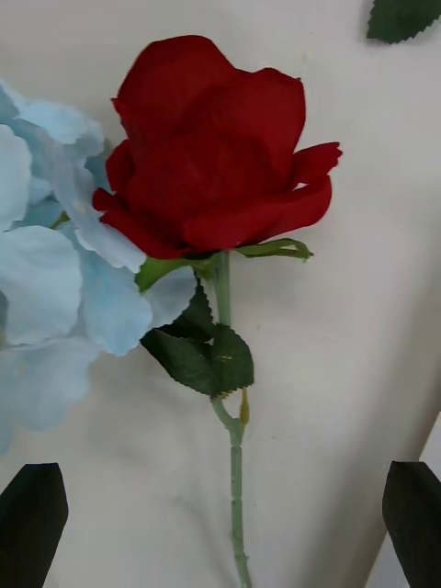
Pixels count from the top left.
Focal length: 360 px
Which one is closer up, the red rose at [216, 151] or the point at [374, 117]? the red rose at [216, 151]
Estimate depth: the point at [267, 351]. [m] 0.184 m
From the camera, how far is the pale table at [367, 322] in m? 0.188 m
